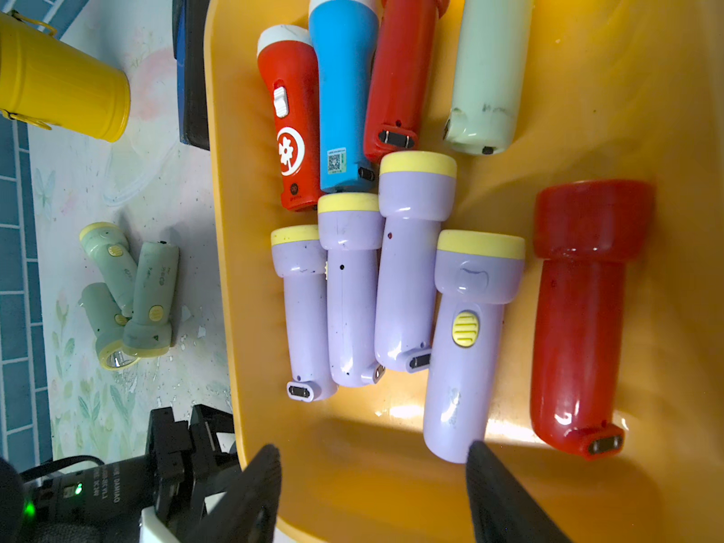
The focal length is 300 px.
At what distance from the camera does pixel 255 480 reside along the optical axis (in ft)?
0.250

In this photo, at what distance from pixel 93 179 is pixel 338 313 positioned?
517 mm

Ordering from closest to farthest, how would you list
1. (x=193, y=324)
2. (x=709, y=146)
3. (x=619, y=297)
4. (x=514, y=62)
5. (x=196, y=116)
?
(x=709, y=146) < (x=619, y=297) < (x=514, y=62) < (x=196, y=116) < (x=193, y=324)

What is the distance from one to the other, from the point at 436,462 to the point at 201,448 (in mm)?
163

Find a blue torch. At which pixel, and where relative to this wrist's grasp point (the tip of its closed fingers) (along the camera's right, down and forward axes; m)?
[344,93], offset (-0.014, -0.166, 0.119)

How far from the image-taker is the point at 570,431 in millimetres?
144

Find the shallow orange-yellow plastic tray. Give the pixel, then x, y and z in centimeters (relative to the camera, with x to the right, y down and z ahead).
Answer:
(631, 93), at (13.5, -8.3, 15.4)

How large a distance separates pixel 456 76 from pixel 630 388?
182 mm

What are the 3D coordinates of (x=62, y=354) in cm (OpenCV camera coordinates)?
(-55.5, 14.3, 56.6)

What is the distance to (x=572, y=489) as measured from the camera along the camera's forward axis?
0.536 feet

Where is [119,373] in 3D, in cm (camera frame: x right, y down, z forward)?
(-36.0, 14.1, 45.2)

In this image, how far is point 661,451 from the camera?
143mm

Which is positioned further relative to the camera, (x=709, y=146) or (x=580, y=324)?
(x=580, y=324)

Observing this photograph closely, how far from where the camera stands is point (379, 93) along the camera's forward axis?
193 millimetres

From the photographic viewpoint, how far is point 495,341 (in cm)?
16.3

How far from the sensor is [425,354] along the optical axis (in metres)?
0.188

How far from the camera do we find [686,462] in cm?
12.4

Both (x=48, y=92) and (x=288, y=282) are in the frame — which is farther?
(x=48, y=92)

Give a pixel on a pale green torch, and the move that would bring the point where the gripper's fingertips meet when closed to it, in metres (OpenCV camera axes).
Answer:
(486,71), offset (0.063, -0.150, 0.066)

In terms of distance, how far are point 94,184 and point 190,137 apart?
12.28 inches
